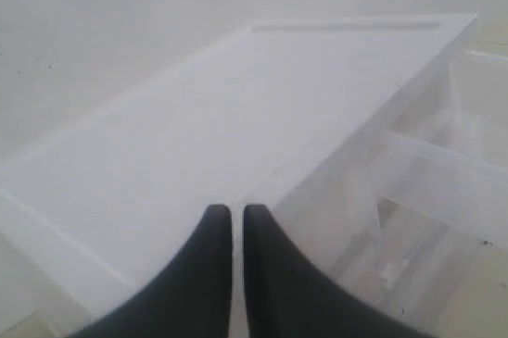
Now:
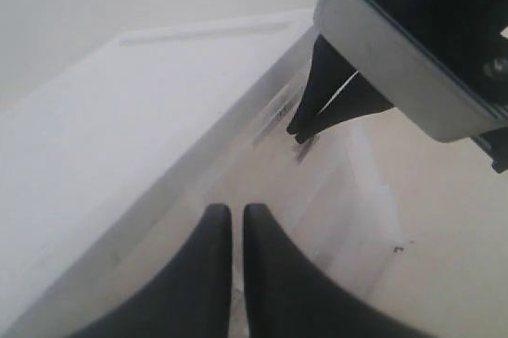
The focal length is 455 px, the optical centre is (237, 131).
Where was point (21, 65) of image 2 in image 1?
[155, 46]
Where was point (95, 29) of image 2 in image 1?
[223, 22]
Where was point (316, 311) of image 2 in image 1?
on the gripper
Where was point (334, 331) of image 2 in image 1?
on the gripper
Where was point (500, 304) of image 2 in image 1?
out of view
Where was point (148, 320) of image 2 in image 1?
on the gripper
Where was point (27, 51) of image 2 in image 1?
[162, 34]
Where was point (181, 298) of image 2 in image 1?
on the gripper
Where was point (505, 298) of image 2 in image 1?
out of view
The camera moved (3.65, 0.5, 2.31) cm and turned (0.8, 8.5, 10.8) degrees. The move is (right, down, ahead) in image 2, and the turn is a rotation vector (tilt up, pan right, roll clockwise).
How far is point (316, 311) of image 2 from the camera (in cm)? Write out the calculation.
In image 1: it moves with the camera, so can't triangulate
Depth by eye ≈ 6.7 cm
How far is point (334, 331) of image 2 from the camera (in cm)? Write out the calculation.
In image 1: it moves with the camera, so can't triangulate
Depth by eye ≈ 6.0 cm
